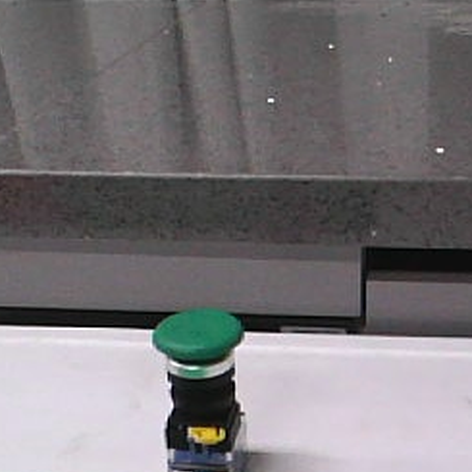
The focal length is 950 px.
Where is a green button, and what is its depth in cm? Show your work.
Position in the image: (193, 338)
Opposite edges: (153, 336), (241, 336)
Size in the image = 241 - 153 = 88 px
Real size: about 3.7 cm
Depth = focal length * real size / size in the image = 950 * 3.7 / 88 = 39.9 cm
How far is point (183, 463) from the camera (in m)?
0.41
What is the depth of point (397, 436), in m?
0.46
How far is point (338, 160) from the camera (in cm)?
52.6
